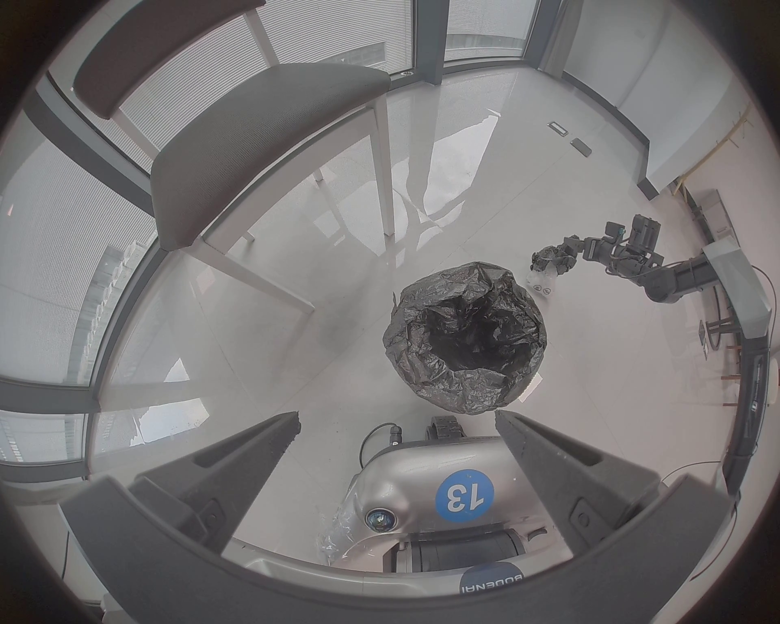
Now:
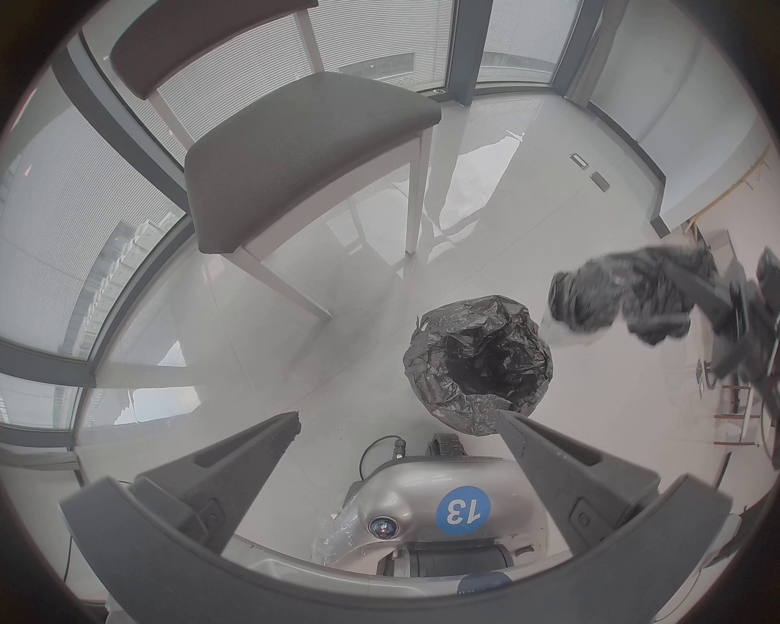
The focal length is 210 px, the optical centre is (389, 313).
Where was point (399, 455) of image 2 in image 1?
[394, 442]
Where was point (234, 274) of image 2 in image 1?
[219, 280]
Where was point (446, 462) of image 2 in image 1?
[442, 445]
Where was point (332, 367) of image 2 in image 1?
[321, 360]
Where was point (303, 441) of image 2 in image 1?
[302, 439]
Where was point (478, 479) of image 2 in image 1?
[477, 461]
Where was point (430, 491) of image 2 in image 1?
[427, 478]
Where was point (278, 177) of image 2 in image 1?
[225, 165]
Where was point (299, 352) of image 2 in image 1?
[286, 347]
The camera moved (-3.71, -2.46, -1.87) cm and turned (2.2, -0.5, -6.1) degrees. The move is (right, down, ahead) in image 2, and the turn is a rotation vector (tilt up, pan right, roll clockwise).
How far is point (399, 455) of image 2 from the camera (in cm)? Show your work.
In image 1: (394, 442)
Lens distortion: too large to triangulate
Depth by eye ≈ 41.9 cm
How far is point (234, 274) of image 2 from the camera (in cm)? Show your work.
In image 1: (219, 280)
Lens distortion: too large to triangulate
Depth by eye ≈ 65.6 cm
